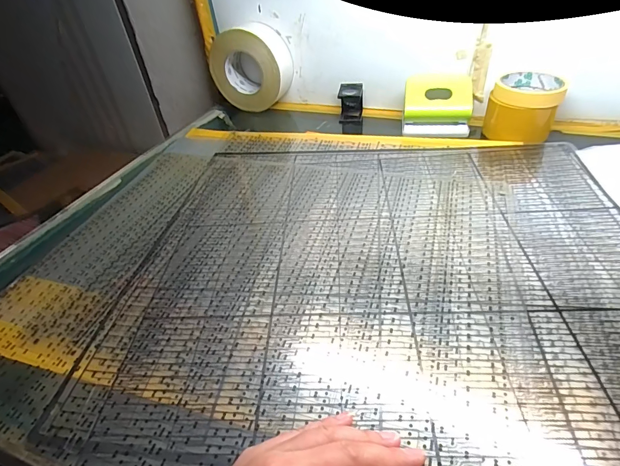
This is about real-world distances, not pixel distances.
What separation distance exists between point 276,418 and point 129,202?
372mm

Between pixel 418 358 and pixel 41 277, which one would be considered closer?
pixel 418 358

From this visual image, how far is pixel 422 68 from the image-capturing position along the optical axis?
61.4cm

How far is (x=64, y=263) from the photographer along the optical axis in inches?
16.51

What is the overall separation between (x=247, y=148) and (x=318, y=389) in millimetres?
427

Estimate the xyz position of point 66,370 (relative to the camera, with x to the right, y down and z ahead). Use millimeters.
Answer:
(-207, 116, 316)

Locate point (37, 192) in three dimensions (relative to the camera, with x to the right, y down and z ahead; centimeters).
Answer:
(-75.2, -11.1, 102.6)

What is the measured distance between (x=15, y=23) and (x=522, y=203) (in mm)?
1345

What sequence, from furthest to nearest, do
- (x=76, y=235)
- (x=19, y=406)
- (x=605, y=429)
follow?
1. (x=76, y=235)
2. (x=19, y=406)
3. (x=605, y=429)

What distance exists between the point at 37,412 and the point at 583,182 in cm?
60.1

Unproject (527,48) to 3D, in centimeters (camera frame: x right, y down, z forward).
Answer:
(33.9, -28.8, 58.0)

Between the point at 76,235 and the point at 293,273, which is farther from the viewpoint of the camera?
the point at 76,235

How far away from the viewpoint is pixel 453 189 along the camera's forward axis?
1.521 feet

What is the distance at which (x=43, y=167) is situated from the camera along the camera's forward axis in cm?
126.2

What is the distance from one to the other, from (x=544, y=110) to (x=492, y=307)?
35.5cm

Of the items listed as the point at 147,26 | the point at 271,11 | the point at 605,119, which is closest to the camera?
the point at 605,119

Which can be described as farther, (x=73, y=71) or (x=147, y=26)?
(x=73, y=71)

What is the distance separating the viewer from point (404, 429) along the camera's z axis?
9.92 inches

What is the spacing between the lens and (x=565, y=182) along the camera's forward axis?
0.46 metres

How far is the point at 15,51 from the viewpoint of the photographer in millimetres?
1081

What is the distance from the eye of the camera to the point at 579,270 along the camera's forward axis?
345 millimetres

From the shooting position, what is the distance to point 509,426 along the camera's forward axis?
24.6 centimetres

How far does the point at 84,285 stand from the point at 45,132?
115.8 cm
